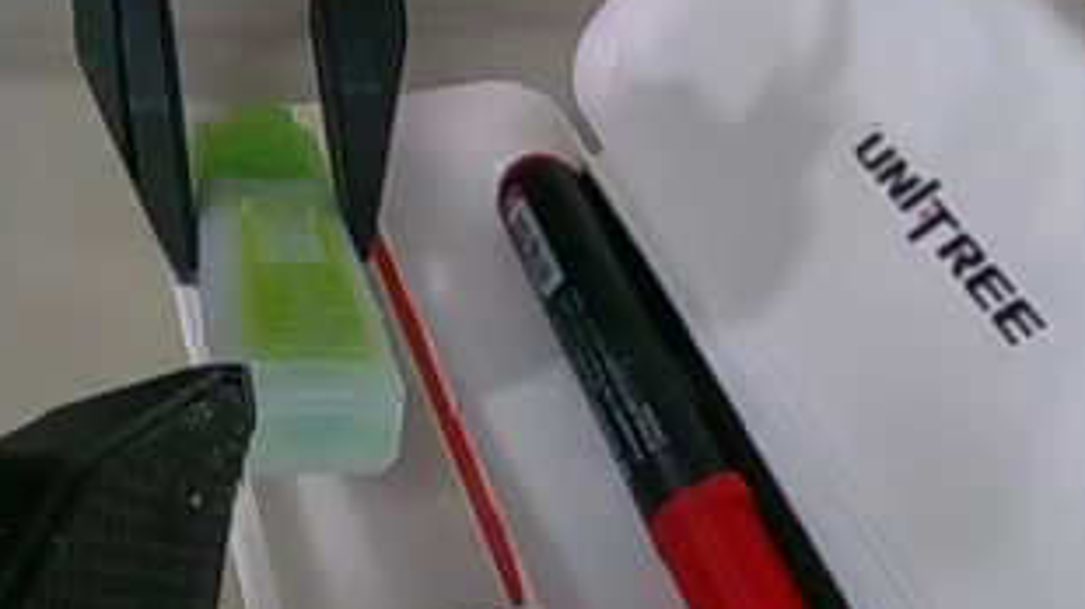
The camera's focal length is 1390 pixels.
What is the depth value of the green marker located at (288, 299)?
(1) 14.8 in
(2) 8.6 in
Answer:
(2)
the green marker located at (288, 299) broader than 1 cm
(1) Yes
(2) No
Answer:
(1)
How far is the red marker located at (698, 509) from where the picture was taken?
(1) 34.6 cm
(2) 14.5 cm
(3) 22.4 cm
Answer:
(3)
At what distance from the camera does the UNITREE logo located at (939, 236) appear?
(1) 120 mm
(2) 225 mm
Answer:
(2)
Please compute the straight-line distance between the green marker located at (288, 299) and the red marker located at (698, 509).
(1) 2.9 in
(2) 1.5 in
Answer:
(1)
